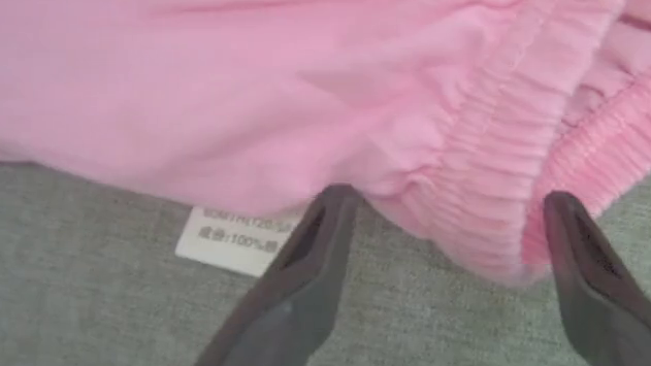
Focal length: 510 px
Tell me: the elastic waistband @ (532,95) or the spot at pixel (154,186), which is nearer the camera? The elastic waistband @ (532,95)
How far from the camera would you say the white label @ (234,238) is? Around 12.2 cm
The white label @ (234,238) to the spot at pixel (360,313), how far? Around 3.3 cm
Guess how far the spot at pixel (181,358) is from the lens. Around 12.1 cm
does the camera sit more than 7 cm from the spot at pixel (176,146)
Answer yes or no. Yes
